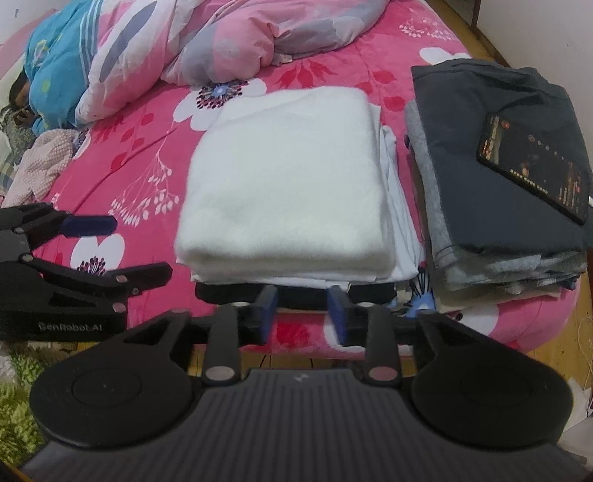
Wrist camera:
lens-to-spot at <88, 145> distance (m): 0.62
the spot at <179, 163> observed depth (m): 0.47
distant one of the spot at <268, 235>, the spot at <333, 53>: spot at <333, 53>
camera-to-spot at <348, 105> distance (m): 0.28
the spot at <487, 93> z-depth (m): 0.20
